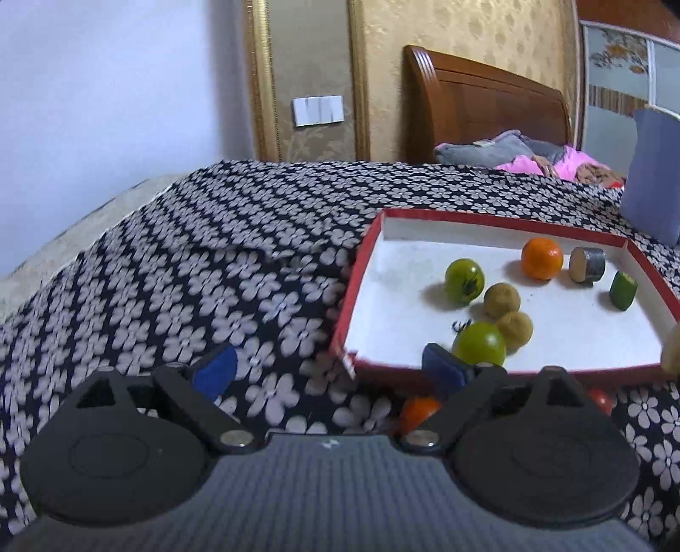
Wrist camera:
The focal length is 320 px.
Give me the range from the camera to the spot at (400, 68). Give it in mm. The spot at (400, 68) has a depth from the camera of 1019 millimeters.
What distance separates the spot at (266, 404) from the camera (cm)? Seen from the camera, the spot at (266, 404) lies at a depth of 17.3 centimeters.
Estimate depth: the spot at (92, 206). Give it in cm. From the lens, the spot at (92, 206) is about 66.4 centimeters away.
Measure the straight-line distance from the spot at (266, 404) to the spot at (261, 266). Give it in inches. The spot at (266, 404) and the spot at (261, 266) sit about 6.3 inches from each other.
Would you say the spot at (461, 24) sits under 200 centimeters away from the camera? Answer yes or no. yes
